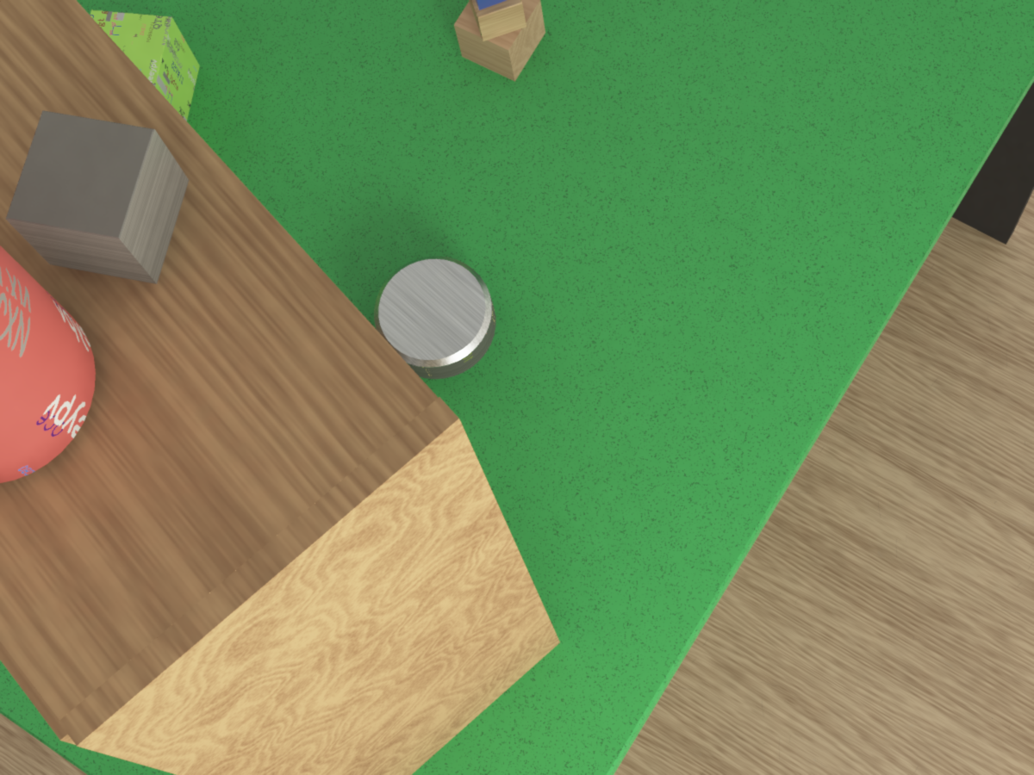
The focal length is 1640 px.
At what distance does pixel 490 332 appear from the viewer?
3.845ft

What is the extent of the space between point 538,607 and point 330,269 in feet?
1.175

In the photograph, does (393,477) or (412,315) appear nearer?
(393,477)

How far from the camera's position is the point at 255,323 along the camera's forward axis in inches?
25.15

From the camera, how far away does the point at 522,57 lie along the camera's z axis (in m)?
1.243

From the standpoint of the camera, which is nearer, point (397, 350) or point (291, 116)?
point (397, 350)

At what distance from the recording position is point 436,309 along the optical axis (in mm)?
1163

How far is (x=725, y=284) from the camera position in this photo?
118.5 centimetres

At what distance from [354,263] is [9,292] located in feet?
2.205

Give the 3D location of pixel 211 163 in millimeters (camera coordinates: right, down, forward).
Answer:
(-124, -91, 663)

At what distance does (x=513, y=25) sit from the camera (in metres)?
1.205

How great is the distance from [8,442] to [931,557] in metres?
1.594

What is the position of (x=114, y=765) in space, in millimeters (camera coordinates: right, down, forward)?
(-276, 259, 1120)

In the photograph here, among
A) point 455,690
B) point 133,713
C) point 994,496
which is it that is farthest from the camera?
point 994,496

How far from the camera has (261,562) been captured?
0.608 metres

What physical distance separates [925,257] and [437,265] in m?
0.357

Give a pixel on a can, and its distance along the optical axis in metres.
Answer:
(436, 316), 1.162 metres

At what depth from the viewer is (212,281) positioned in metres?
0.646
